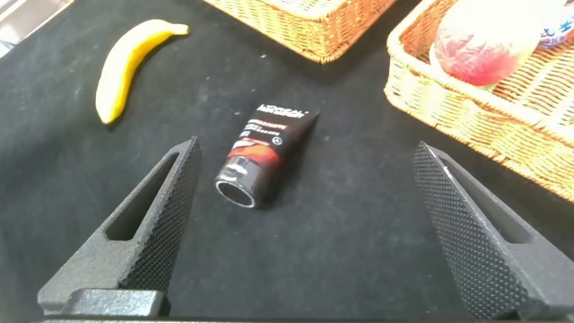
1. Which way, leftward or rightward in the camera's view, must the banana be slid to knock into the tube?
Rightward
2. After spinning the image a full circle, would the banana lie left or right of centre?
Left
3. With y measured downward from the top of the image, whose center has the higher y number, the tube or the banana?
The tube
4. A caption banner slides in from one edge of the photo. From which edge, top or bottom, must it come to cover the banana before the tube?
Top
